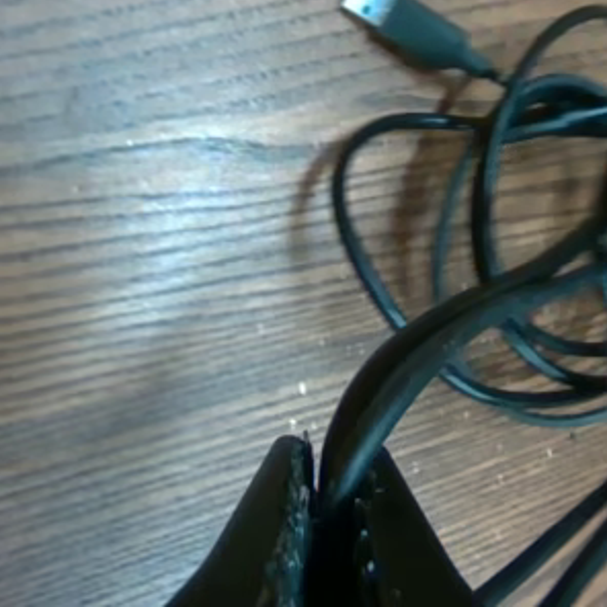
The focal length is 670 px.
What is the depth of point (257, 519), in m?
0.07
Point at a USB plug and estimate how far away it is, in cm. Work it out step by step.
Position in the image: (407, 23)
Opposite edges: (406, 57), (435, 13)
Size in the image = √((435 - 406)² + (57 - 13)²) = 53 px
Real size ≈ 1.8 cm
Depth = focal length × real size / size in the image = 670 × 1.8 / 53 = 22.8 cm
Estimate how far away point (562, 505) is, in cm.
24.0
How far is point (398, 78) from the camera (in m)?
0.22
